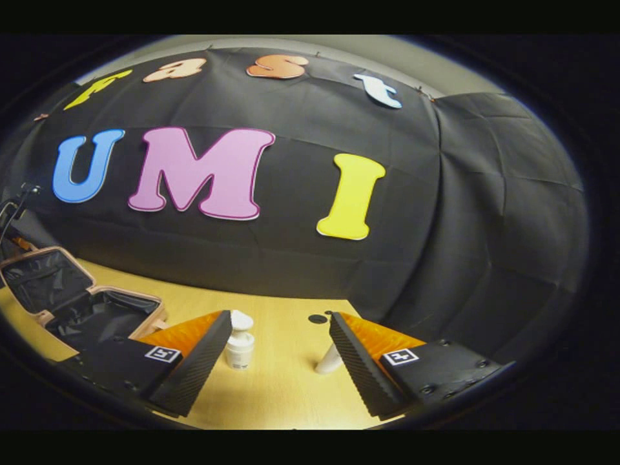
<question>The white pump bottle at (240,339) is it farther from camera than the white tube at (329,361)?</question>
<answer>no</answer>
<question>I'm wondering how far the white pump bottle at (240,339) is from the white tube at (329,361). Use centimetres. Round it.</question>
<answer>17 centimeters</answer>
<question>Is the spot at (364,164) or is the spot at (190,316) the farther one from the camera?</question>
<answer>the spot at (364,164)</answer>
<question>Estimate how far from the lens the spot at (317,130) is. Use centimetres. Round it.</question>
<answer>43 centimeters</answer>
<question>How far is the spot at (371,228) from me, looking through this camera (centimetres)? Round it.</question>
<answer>56 centimeters</answer>
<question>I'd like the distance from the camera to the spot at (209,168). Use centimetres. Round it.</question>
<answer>39 centimeters</answer>
